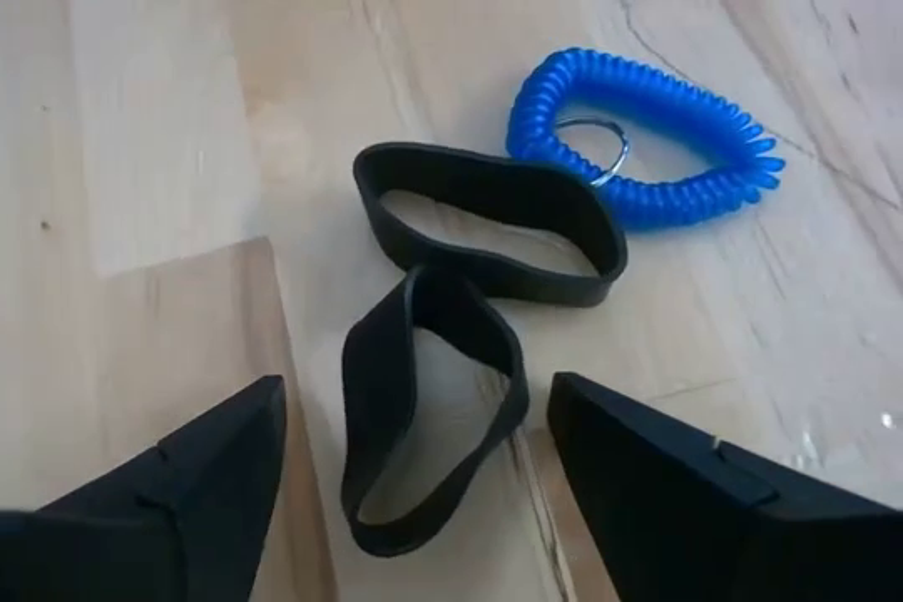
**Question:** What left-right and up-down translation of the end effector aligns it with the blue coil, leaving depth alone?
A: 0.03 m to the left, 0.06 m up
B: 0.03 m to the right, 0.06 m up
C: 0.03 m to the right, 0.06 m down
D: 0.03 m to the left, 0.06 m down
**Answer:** B: 0.03 m to the right, 0.06 m up

